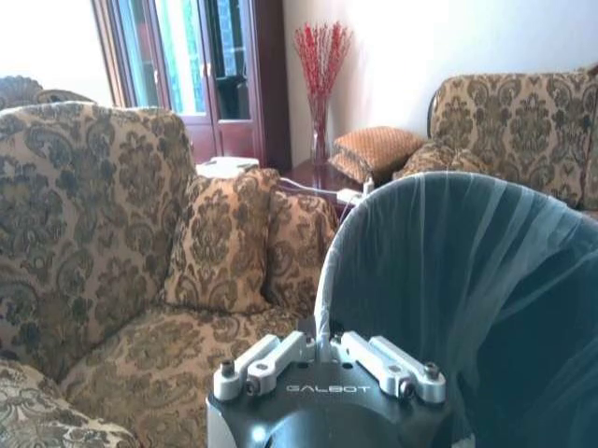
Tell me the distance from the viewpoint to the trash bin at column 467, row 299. about 0.25 metres
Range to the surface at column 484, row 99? about 1.72 metres
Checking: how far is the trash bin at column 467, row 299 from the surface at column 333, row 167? about 2.04 metres
